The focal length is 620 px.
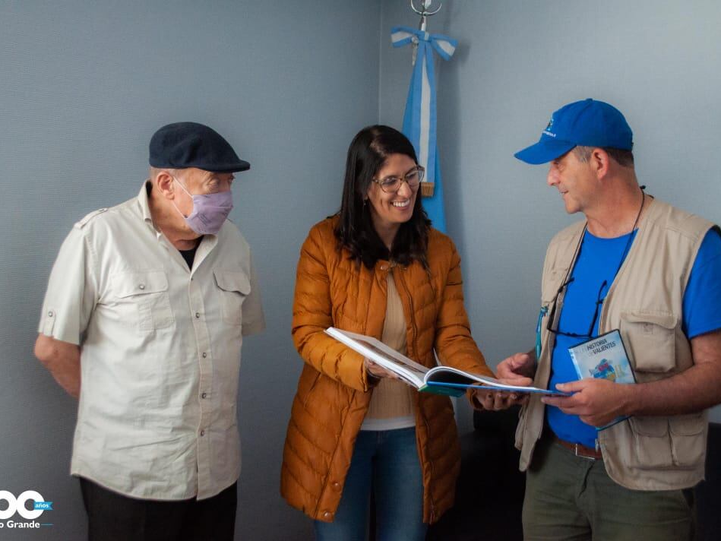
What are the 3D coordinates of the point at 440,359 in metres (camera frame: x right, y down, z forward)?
(0.23, 0.26, 1.80)

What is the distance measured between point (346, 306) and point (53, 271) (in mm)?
742

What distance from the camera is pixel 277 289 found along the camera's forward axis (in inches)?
101

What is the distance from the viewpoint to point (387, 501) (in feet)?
5.83

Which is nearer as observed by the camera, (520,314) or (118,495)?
(118,495)

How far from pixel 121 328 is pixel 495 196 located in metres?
1.80

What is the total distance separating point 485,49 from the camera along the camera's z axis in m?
2.77

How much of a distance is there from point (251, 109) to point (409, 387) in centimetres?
129

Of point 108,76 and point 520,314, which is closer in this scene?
point 108,76

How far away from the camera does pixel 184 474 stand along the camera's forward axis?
1.54m

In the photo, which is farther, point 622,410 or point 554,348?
point 554,348

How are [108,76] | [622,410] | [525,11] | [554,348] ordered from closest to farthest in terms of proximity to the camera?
[622,410] < [554,348] < [108,76] < [525,11]

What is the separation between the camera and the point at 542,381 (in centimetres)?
158

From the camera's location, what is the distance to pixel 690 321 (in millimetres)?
1354

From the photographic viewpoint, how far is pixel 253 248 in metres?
2.46

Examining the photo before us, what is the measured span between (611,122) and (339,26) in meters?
1.68

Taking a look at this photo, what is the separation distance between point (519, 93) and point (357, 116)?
2.51ft

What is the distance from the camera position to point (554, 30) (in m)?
2.54

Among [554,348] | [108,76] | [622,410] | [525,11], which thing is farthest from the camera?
[525,11]

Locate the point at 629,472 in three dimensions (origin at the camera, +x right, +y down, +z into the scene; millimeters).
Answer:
(603, 452, 1387)

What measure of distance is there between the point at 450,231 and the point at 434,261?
1153 mm

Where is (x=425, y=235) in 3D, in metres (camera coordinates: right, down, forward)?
(0.19, -0.10, 1.83)

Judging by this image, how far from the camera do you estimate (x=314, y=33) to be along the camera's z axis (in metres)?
2.67
